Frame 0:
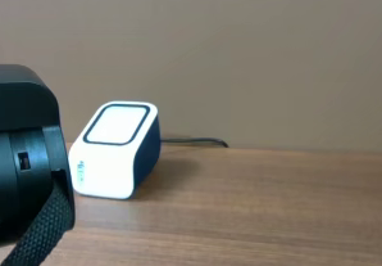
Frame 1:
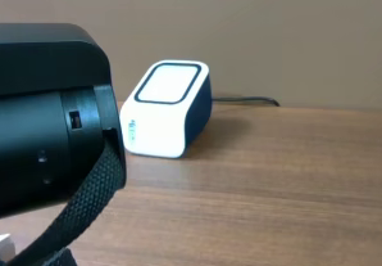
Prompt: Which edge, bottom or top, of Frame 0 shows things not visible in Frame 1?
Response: top

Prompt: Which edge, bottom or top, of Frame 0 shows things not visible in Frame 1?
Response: top

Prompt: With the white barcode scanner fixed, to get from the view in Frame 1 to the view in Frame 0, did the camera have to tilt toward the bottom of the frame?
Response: no

